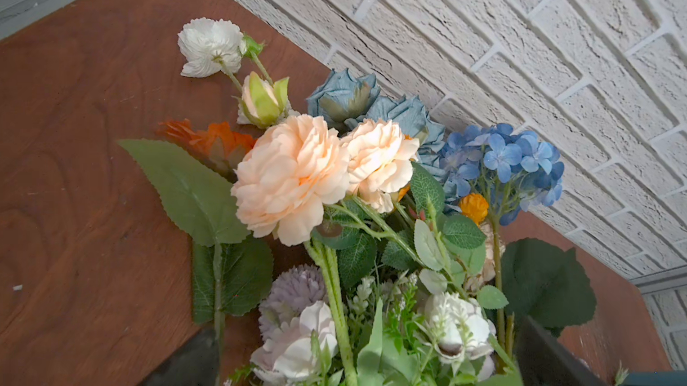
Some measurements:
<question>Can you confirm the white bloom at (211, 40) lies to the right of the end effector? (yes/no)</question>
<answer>no</answer>
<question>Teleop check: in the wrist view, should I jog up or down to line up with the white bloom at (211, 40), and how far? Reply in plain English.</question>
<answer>For the arm to point straight at the white bloom at (211, 40), its up/down shift in the gripper's own frame is 5.8 centimeters up.</answer>
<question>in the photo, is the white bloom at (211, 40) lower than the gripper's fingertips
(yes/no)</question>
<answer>No.</answer>
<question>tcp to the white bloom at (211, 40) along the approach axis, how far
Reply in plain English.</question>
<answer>Only counting the approach direction, the white bloom at (211, 40) is forward of the fingertip plane by 25.4 centimeters.</answer>
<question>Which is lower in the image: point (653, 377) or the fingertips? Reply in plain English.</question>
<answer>In the image, point (653, 377) appears lower than the fingertips.</answer>
